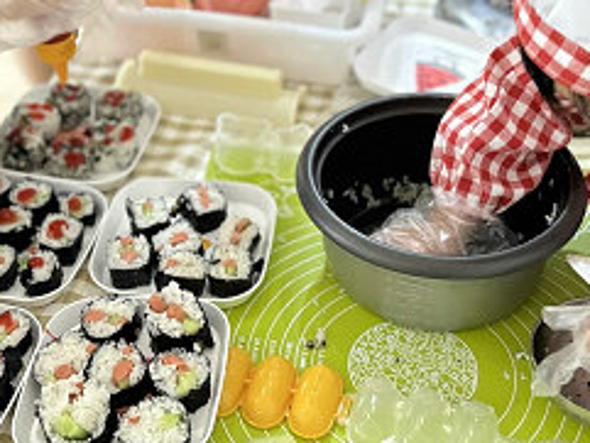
what depth is the white plastic container located at (231,28) at -> ~1.56 m
